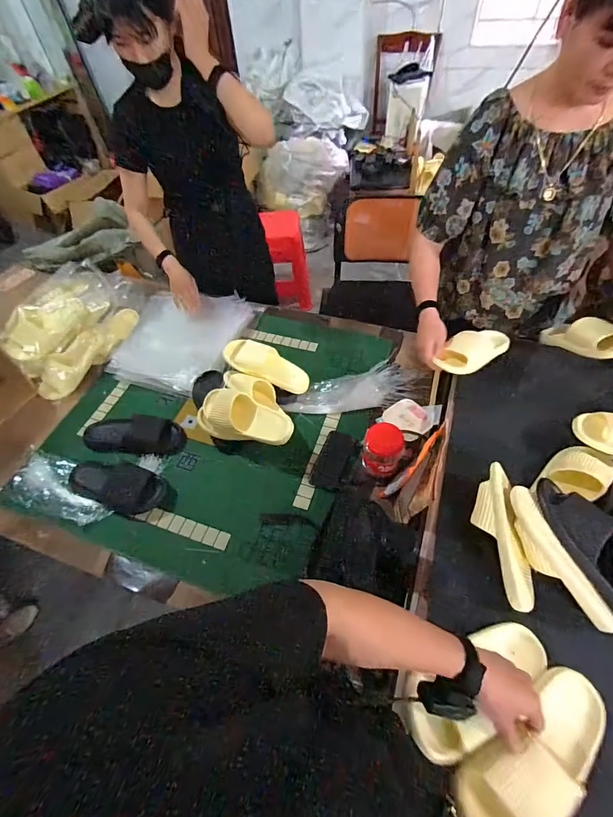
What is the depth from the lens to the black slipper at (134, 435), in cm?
102.0
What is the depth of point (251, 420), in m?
0.878
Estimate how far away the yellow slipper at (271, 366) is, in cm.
104.8
